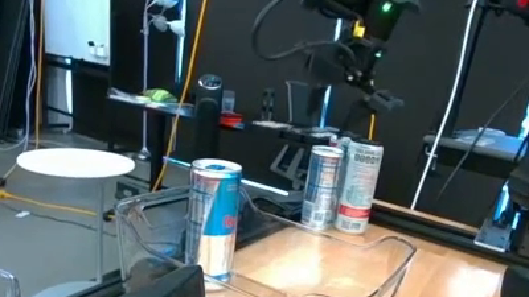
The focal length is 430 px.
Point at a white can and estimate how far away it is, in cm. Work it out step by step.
Location: (365, 153)
Edge pixels: (348, 233), (367, 141)
Apparent span = √((367 − 348)² + (233 − 141)²) = 94 px
Real span ≈ 15.6 cm
Depth = focal length × real span ÷ apparent span = 430 × 15.6 ÷ 94 = 71.4 cm
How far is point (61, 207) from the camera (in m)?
2.794
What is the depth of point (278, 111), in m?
2.892
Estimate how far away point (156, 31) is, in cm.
331.0
